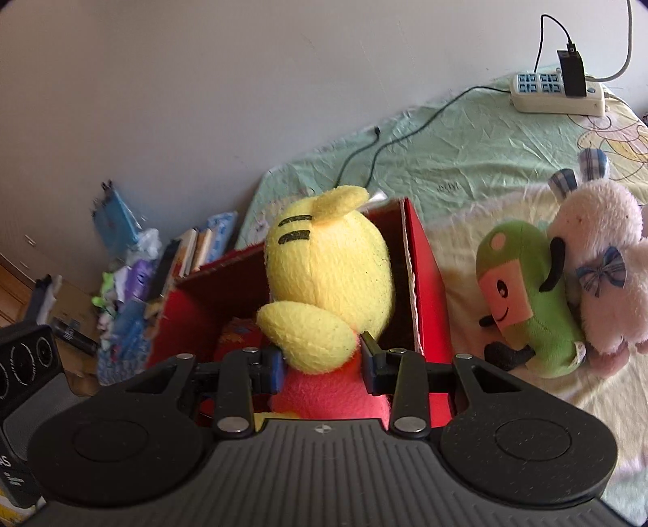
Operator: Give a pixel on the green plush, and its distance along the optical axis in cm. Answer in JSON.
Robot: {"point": [522, 300], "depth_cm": 18}
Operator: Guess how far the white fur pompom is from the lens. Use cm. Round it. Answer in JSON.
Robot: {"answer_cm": null}
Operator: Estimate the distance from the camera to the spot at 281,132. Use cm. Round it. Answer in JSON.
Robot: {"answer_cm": 60}
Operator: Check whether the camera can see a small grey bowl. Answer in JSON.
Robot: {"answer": false}
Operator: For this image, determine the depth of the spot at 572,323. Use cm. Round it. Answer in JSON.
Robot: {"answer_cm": 16}
